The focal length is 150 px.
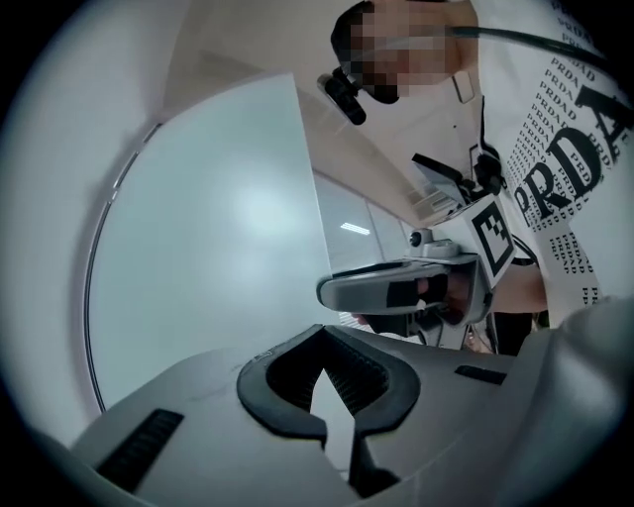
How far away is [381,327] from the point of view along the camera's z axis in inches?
5.78

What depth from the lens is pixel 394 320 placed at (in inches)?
5.54

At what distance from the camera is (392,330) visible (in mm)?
143

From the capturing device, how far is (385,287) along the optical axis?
97 millimetres

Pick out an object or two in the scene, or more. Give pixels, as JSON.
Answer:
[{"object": "pale door", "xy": [228, 218]}]

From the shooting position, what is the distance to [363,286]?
10.4 cm

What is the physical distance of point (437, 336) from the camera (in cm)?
10.7
